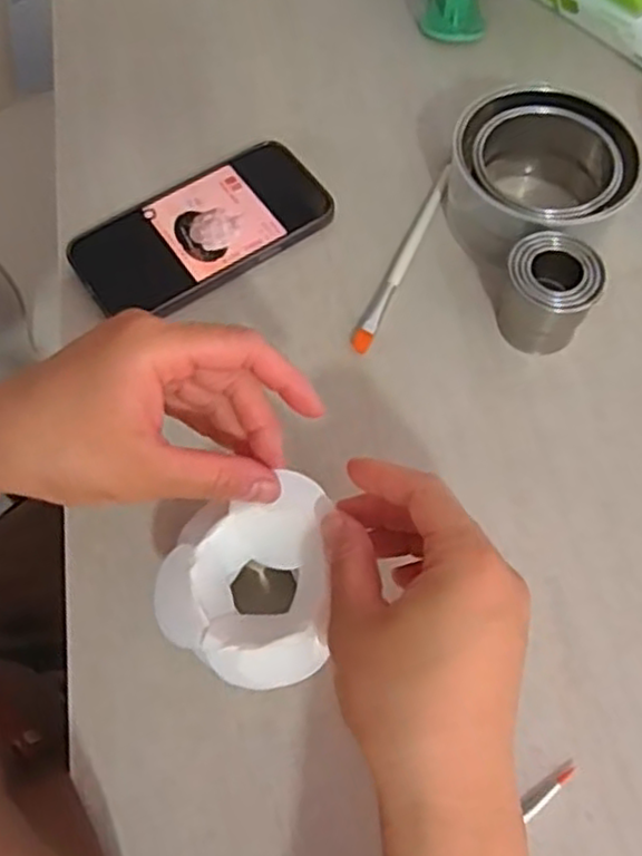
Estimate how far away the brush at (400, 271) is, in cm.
48.3
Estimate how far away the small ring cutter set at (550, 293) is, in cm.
44.6
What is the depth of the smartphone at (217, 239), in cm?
48.1
